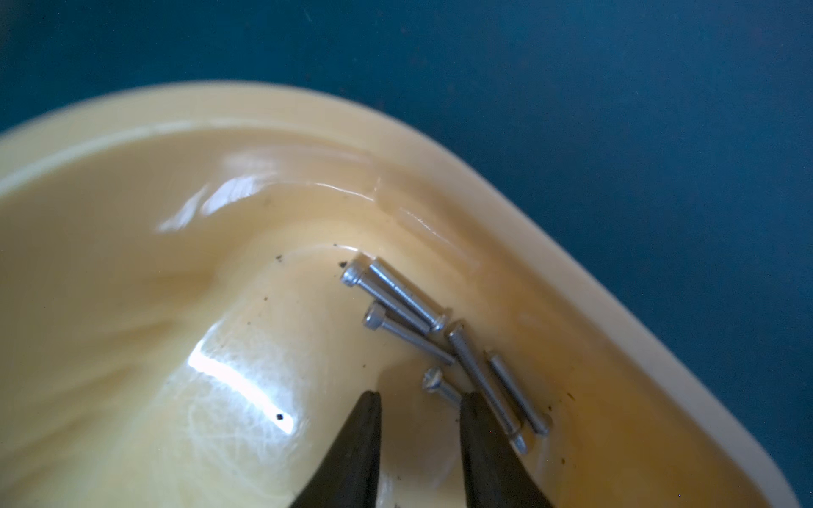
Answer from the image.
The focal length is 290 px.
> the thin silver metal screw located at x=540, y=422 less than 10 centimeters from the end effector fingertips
Yes
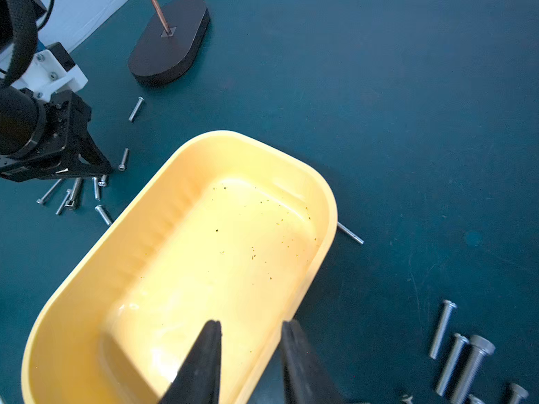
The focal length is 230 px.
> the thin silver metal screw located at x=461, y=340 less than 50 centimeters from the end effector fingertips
Yes
